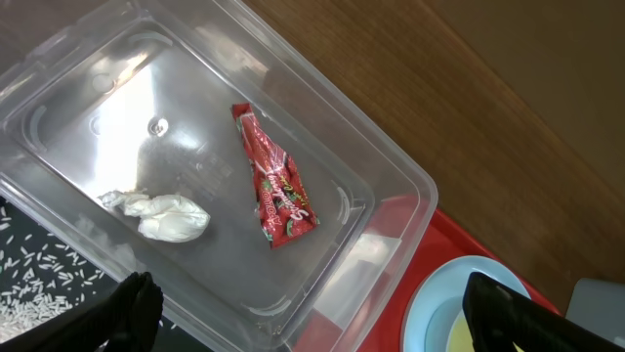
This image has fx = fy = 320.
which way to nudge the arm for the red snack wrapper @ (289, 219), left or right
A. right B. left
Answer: B
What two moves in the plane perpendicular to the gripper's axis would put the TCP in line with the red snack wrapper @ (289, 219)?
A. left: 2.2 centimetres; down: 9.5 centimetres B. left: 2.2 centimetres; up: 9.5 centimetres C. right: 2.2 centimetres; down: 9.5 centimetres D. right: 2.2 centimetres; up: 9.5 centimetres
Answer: A
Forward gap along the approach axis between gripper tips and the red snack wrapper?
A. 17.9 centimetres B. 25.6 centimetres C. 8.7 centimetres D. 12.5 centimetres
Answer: A
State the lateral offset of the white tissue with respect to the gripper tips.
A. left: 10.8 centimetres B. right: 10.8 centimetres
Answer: A
